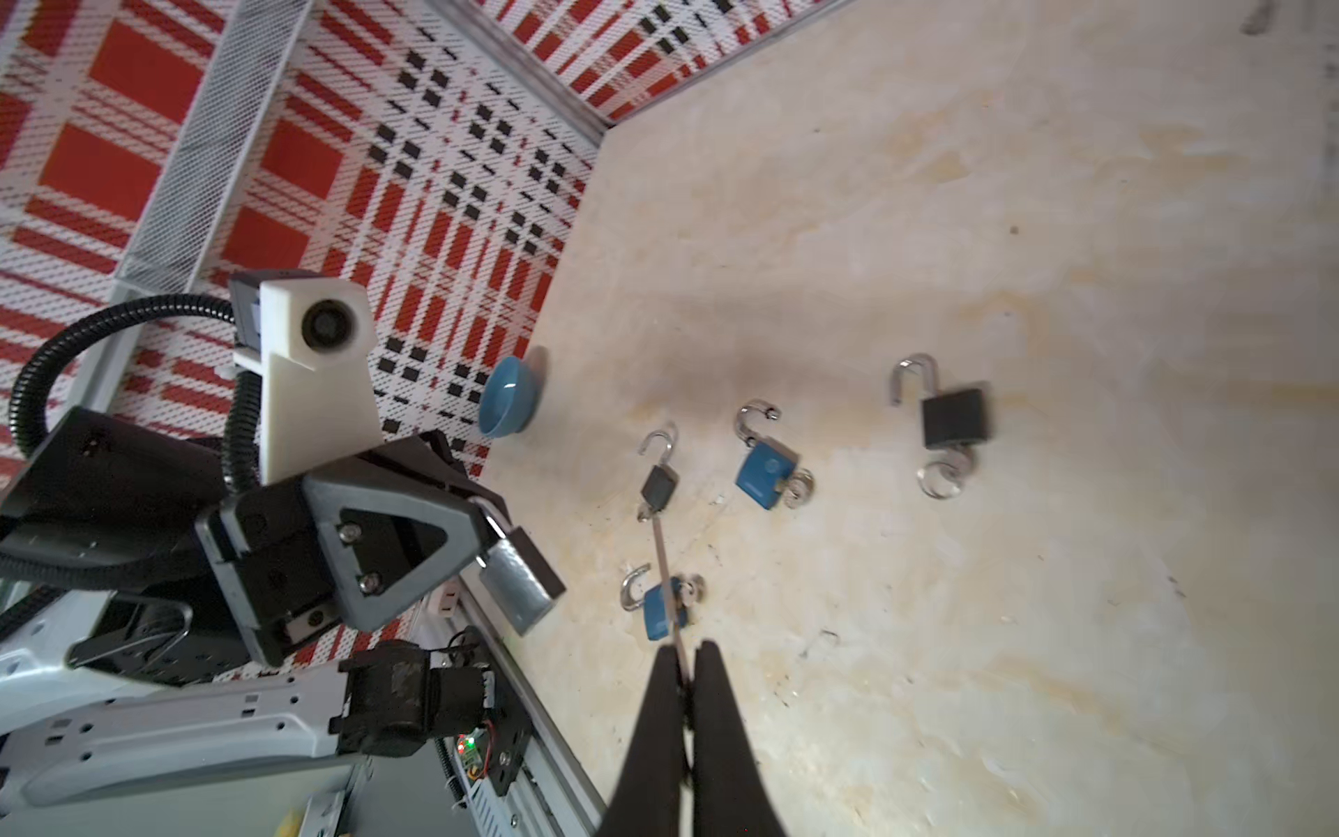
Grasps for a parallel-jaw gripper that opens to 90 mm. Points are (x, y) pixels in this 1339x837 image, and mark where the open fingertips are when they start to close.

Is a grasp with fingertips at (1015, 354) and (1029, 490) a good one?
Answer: No

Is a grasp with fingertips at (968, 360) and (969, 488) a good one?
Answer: Yes

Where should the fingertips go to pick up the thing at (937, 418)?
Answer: [[907, 430], [1013, 415]]

